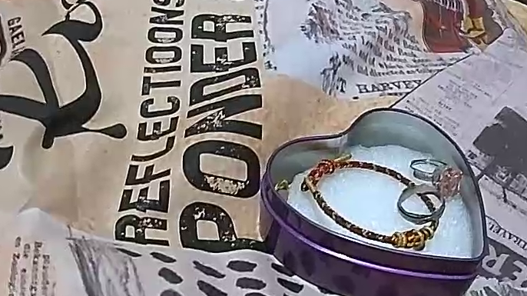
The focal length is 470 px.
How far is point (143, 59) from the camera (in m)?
0.264
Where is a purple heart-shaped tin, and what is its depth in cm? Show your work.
Position in the image: (346, 264)
Edge pixels: (262, 180), (484, 227)
Apparent size = sqrt((484 - 262)^2 + (227 - 180)^2) = 227 px
Actual size ≈ 9.6 cm
Distance from the camera = focal length * actual size / apparent size = 470 * 9.6 / 227 = 19.9 cm
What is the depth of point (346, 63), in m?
0.295
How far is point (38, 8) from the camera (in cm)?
34.1
